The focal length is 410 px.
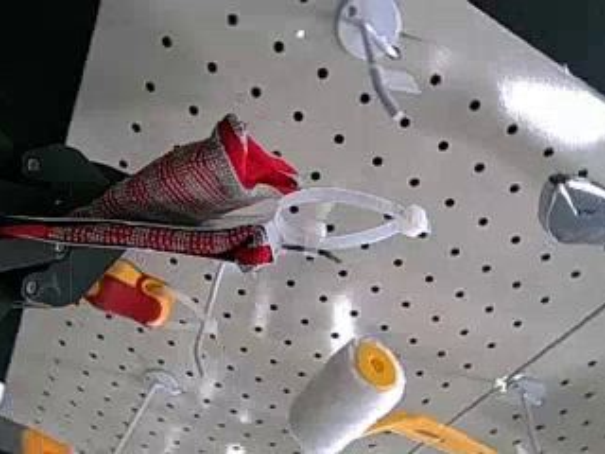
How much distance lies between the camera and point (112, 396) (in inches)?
16.28

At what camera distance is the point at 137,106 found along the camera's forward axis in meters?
0.257

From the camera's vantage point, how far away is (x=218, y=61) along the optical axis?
9.46 inches

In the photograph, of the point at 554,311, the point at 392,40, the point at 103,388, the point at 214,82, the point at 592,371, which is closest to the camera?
the point at 392,40

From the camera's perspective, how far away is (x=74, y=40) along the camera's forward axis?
0.253m

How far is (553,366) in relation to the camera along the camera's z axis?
0.355 meters

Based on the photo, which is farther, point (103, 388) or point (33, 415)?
point (33, 415)

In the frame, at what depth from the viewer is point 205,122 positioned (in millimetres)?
260

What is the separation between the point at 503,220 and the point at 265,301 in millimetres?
188

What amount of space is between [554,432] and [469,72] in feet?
1.202

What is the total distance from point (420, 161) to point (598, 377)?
0.268 meters

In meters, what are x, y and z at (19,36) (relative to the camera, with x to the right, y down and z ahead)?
(-0.178, -0.120, 0.251)

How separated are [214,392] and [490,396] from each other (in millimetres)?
261

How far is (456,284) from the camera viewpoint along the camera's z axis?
315 millimetres

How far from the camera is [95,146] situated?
0.273 metres

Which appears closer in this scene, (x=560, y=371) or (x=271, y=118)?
(x=271, y=118)

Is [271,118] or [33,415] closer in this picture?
[271,118]

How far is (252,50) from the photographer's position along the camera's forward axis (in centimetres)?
23.6

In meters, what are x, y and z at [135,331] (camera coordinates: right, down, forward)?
(-0.150, 0.094, 0.362)

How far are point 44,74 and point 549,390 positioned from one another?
0.477 m

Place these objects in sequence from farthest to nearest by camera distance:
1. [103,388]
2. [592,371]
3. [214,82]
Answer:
[103,388]
[592,371]
[214,82]

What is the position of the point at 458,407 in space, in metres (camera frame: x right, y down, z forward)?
(0.148, 0.172, 0.390)

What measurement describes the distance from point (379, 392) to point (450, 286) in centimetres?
12.8
